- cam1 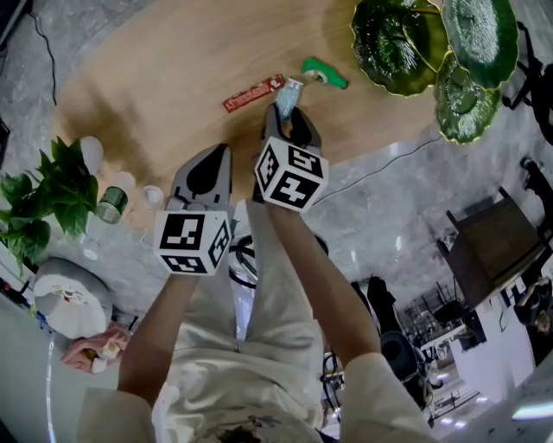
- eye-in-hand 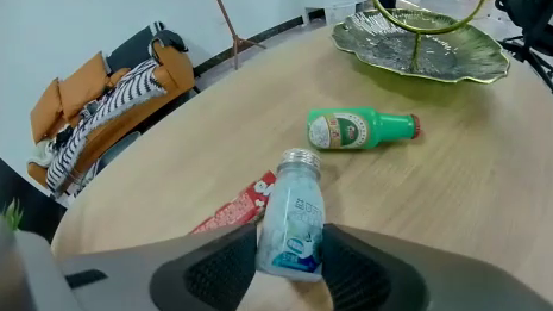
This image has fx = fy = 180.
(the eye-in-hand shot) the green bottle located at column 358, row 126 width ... 3.3 cm.
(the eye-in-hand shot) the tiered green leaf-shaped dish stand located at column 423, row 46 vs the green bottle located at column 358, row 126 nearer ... The green bottle.
